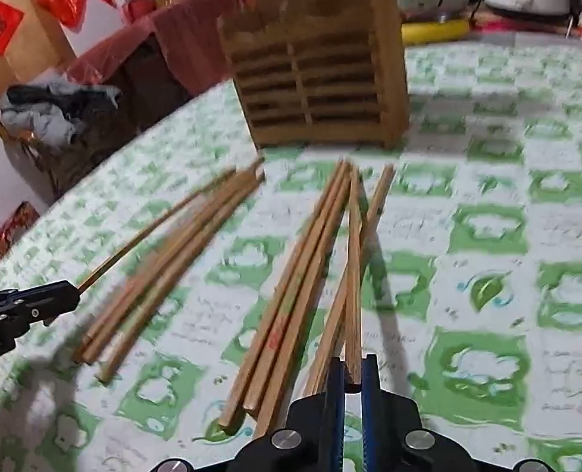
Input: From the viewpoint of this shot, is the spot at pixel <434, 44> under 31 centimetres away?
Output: no
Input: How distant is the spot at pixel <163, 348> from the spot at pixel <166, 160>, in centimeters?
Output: 29.5 centimetres
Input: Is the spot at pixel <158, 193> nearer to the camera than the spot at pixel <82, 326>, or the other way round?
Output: the spot at pixel <82, 326>
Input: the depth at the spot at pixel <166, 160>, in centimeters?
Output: 42.9 centimetres
